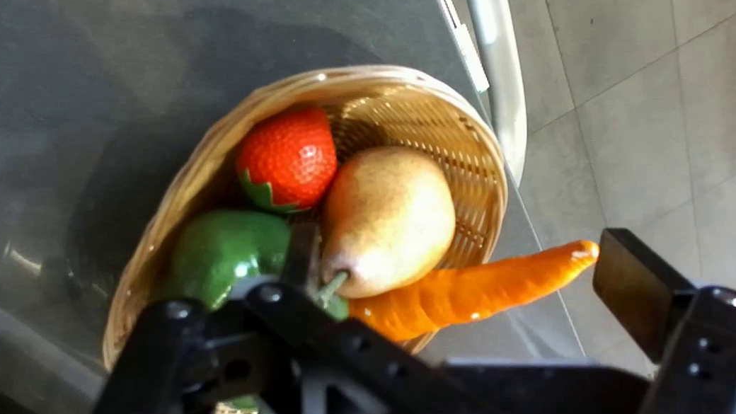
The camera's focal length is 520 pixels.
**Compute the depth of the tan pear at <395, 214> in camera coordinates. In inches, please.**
roughly 8.2 inches

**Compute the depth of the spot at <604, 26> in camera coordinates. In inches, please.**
roughly 51.0 inches

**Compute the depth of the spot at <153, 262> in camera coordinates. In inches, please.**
roughly 8.7 inches

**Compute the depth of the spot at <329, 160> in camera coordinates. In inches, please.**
roughly 8.9 inches

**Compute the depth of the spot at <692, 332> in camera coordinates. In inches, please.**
roughly 3.8 inches

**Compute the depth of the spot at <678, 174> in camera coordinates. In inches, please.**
roughly 66.9 inches

